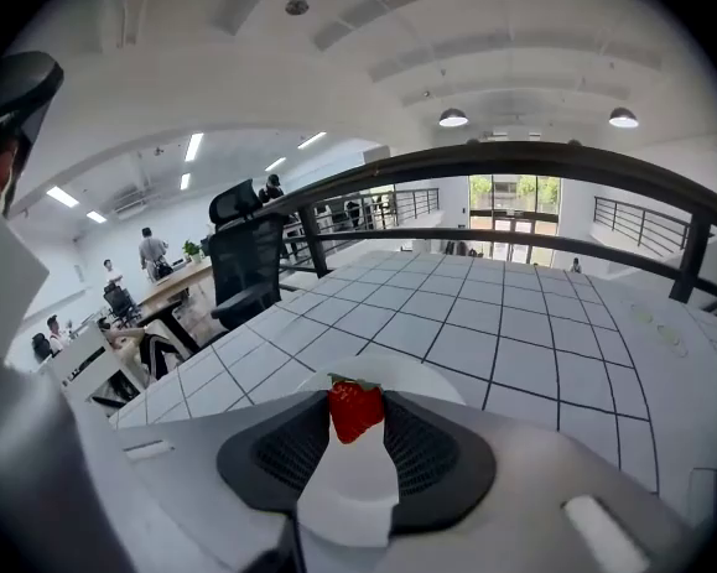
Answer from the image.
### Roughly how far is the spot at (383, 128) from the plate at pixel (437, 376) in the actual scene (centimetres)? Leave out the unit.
505

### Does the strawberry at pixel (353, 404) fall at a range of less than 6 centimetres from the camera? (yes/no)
No

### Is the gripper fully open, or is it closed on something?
The gripper is closed on a strawberry.

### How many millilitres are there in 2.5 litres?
2500 millilitres

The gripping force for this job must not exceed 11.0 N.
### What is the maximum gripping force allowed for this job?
The maximum gripping force allowed is 11.0 N.

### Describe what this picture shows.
A gripper holds a red strawberry above a white plate on a white surface marked with a dark grid, with railings, office chairs and people in a bright room behind.

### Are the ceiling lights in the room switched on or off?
Switched on

